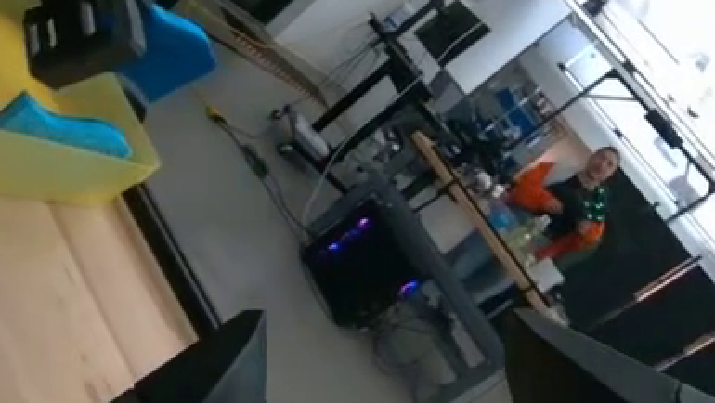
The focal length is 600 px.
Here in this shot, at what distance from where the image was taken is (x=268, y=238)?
9.677 feet

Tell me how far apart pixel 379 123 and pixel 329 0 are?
2.03 m

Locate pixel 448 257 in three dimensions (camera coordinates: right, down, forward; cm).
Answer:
(49.1, 30.4, 327.8)

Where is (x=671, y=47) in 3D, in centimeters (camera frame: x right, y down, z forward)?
(237.9, -116.7, 467.3)

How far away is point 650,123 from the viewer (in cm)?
403.1

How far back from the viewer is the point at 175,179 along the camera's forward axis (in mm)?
2571

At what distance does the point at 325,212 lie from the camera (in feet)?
11.09

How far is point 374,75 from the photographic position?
3939 mm

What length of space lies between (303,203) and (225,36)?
1638mm

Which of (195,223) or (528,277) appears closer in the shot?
(195,223)

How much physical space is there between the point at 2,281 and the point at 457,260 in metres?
2.96

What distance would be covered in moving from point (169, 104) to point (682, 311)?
3.78m

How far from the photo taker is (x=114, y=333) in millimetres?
444

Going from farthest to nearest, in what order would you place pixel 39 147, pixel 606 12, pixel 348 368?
pixel 606 12 → pixel 348 368 → pixel 39 147

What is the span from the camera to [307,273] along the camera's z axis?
10.043 ft

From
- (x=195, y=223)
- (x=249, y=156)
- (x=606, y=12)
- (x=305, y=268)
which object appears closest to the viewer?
(x=195, y=223)

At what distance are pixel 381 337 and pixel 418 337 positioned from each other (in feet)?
0.83

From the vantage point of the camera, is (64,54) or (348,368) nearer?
(64,54)

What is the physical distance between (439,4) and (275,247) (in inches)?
71.25

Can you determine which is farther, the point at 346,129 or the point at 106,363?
the point at 346,129

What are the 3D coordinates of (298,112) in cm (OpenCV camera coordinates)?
(-40.9, -60.5, 413.0)

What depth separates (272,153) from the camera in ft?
12.25

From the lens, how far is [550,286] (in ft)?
9.61
